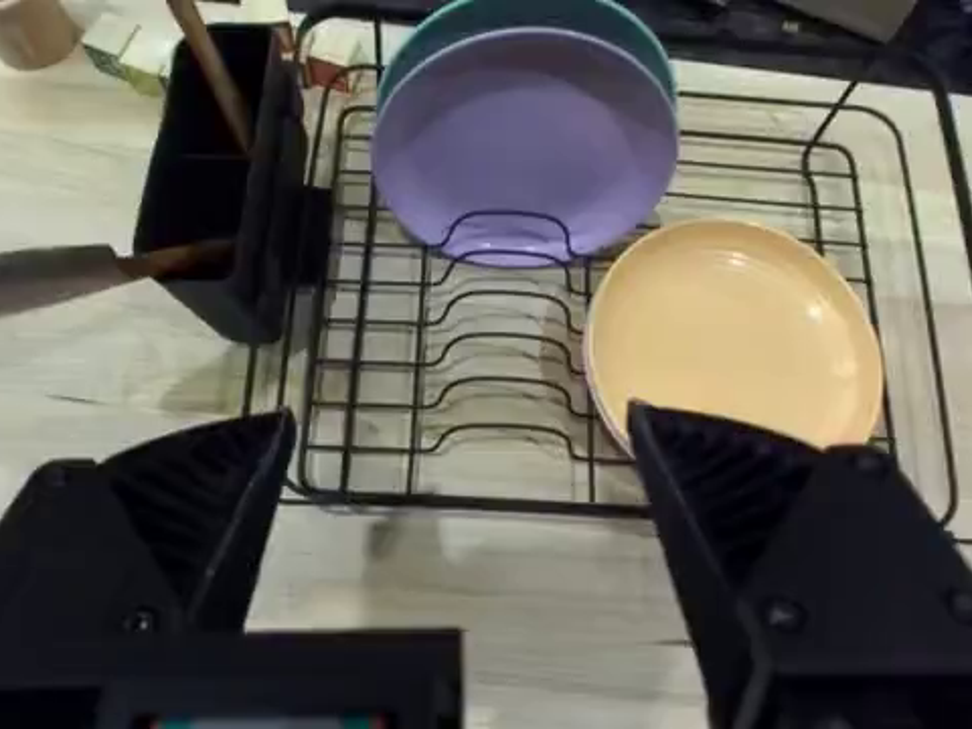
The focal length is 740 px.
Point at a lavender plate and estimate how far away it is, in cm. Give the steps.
Position in the image: (525, 134)
Edges: (373, 146), (677, 146)
Span in pixels = 677 - 373 = 304 px
True span: about 17.4 cm
Depth = focal length * true span / span in pixels = 740 * 17.4 / 304 = 42.4 cm
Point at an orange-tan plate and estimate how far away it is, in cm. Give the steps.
Position in the image: (727, 327)
Edges: (585, 337), (871, 331)
Span in pixels = sqrt((871 - 585)^2 + (337 - 331)^2) = 286 px
True span: about 17.6 cm
Depth = focal length * true span / span in pixels = 740 * 17.6 / 286 = 45.5 cm
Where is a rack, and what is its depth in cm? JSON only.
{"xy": [426, 367], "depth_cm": 47.9}
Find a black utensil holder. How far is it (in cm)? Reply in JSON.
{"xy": [223, 193], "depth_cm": 41.5}
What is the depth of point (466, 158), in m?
0.45
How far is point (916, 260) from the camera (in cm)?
52.8
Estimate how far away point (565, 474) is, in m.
0.46
